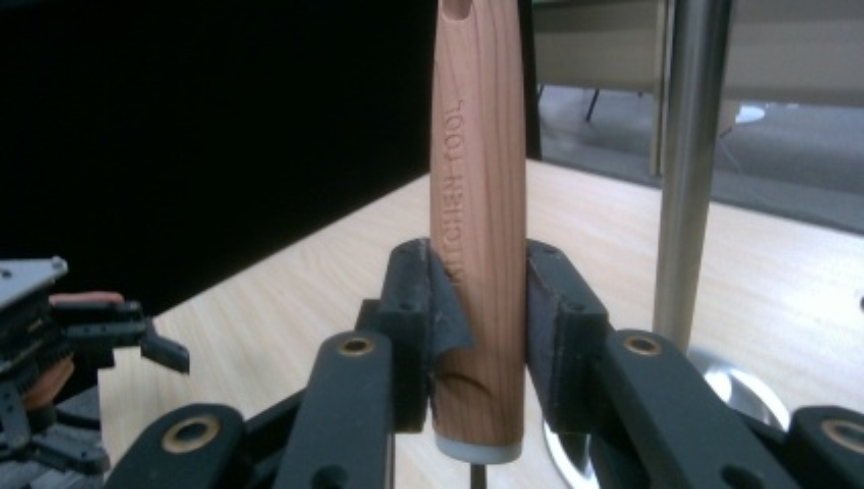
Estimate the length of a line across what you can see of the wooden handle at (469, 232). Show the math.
Physical span ≈ 2.0 cm
Opposite edges: (430, 232), (524, 232)
Apparent span = 524 − 430 = 94 px
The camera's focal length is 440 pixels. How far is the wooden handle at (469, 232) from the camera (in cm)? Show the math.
Distance from the camera = focal length × physical span ÷ apparent span = 440 × 2.0 ÷ 94 = 9.4 cm
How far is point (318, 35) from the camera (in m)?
1.187
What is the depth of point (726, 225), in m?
0.426
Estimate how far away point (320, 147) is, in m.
1.284
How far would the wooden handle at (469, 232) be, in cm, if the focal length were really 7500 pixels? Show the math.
Distance from the camera = focal length × physical span ÷ apparent span = 7500 × 2.0 ÷ 94 = 159.6 cm
